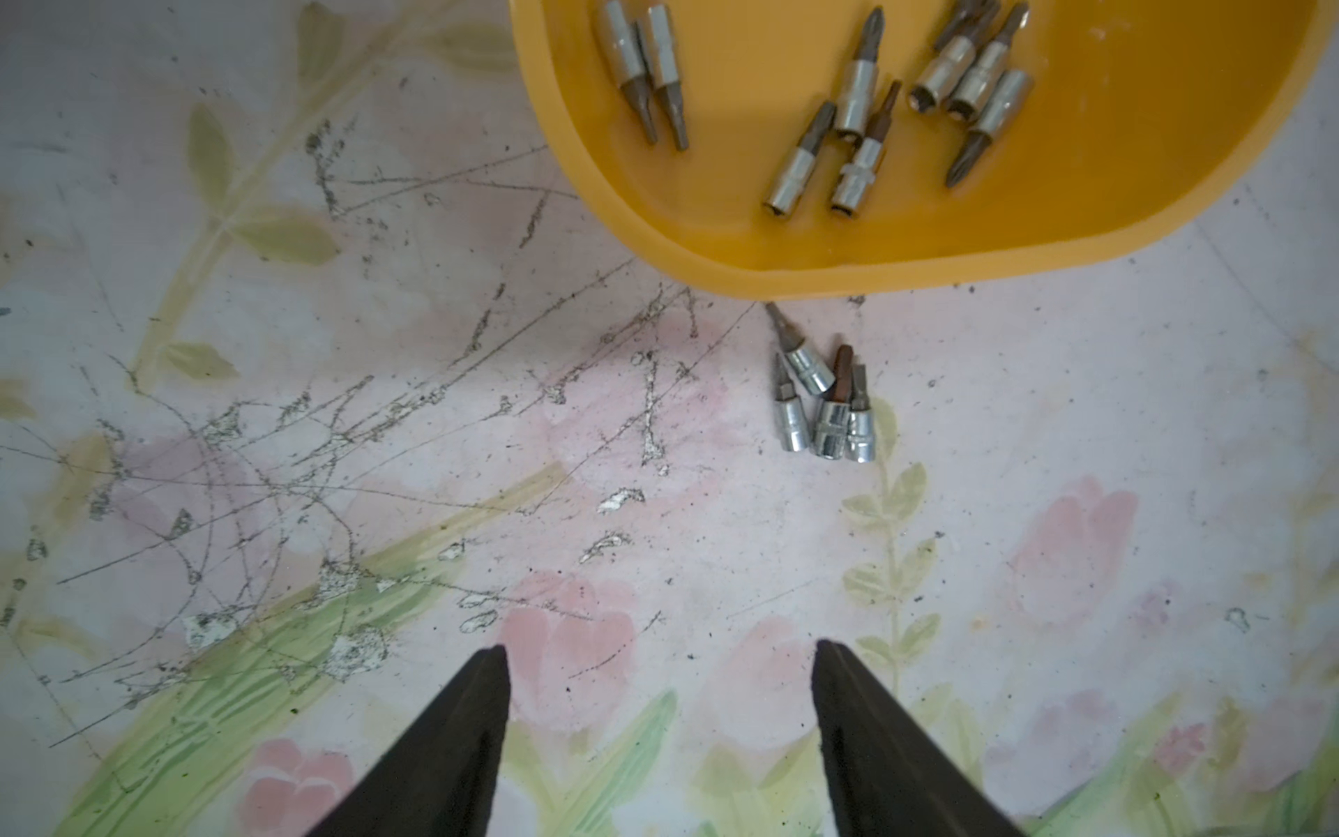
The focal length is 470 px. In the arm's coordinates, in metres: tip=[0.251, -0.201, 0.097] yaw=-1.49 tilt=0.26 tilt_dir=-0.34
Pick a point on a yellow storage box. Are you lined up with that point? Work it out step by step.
Yellow storage box: at (653, 238)
Where the gripper would land: (636, 496)
Offset right in the image ≈ 0.000 m
Offset up in the image ≈ 0.080 m
Image right, in the arm's axes = (cos(yaw), sin(yaw)) = (cos(-1.49), sin(-1.49)) = (0.081, -0.997)
Image up, in the arm's axes = (-sin(yaw), cos(yaw)) = (0.997, 0.081)
Move = offset right × image right + offset up × image up = 0.000 × (0.081, -0.997) + 0.080 × (0.997, 0.081) = (0.080, 0.006) m
Target = tip + move = (0.251, -0.201) + (0.080, 0.006) = (0.331, -0.195) m
Length of the move = √(0.080² + 0.006²) = 0.080 m
Lined up (within 0.02 m)? 0.080 ≥ 0.02, so no
